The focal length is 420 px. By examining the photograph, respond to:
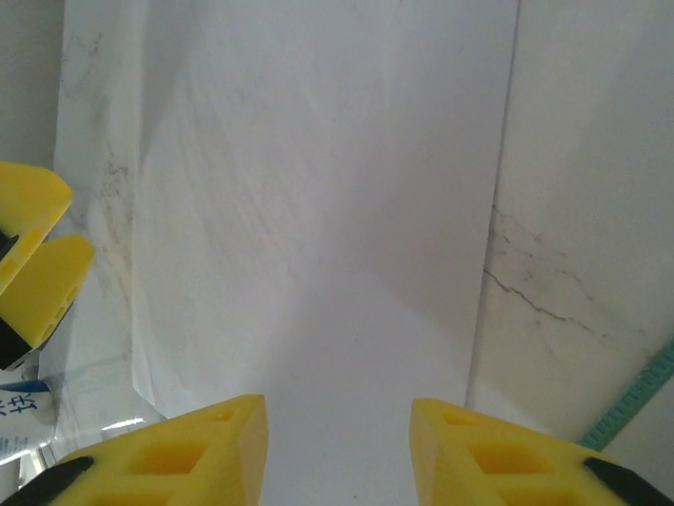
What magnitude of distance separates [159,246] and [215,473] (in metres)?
0.18

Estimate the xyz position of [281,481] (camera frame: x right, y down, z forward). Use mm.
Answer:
(-22, 88, 162)

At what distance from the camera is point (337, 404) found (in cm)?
13.9

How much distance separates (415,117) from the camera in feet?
0.37

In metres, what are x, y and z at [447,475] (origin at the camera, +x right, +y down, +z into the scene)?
(0.017, 0.035, 0.065)

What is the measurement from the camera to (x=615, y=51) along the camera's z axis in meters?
0.08

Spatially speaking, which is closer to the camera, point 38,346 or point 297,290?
point 297,290

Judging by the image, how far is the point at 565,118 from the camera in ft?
0.29

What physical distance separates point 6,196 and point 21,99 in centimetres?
27.4

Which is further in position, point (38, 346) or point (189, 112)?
point (38, 346)

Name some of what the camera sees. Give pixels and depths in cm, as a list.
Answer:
- file (316,211): 14.0 cm

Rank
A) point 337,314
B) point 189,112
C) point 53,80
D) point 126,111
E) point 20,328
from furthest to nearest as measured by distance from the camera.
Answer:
1. point 53,80
2. point 126,111
3. point 20,328
4. point 189,112
5. point 337,314

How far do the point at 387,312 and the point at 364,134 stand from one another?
5.4 cm

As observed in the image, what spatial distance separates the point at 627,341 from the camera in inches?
3.27

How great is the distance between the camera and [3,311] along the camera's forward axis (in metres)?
0.21

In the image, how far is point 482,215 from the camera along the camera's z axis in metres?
0.10

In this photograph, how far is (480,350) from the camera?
0.10 m

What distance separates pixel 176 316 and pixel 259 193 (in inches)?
3.64
